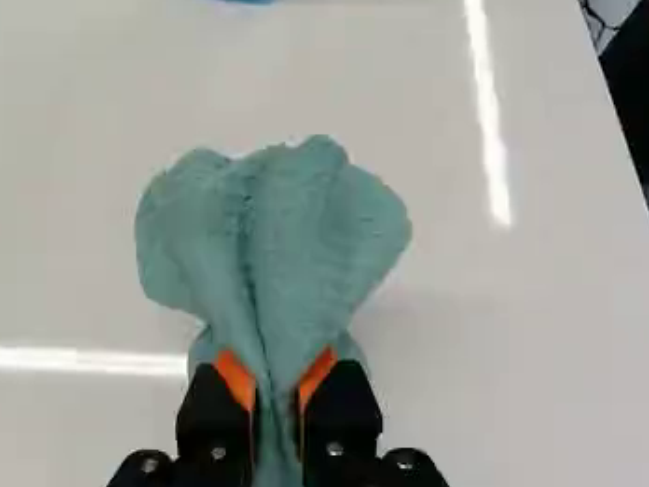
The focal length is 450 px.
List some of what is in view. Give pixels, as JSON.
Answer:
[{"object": "bunched towel", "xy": [275, 226]}]

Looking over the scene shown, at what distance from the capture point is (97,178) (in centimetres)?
35.7

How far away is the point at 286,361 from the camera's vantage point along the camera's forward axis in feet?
0.506

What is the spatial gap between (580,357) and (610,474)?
0.077 meters

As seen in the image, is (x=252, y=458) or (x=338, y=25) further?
(x=338, y=25)

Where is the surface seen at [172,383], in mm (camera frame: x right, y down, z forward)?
(-106, 98, 296)

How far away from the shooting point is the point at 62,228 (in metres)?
0.335

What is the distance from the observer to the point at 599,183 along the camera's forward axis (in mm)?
400

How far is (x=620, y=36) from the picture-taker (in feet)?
3.977

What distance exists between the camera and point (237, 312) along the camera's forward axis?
0.540 feet

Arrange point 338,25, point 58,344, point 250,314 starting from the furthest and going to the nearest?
1. point 338,25
2. point 58,344
3. point 250,314

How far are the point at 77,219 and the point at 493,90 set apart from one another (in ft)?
1.253

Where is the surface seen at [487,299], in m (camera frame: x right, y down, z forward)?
(0.121, 0.043, 0.348)

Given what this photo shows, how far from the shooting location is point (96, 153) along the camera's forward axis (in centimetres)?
36.7

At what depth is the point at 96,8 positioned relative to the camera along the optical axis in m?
0.435

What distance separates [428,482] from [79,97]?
0.417 meters

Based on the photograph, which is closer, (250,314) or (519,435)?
(250,314)

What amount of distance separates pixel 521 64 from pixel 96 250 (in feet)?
1.367
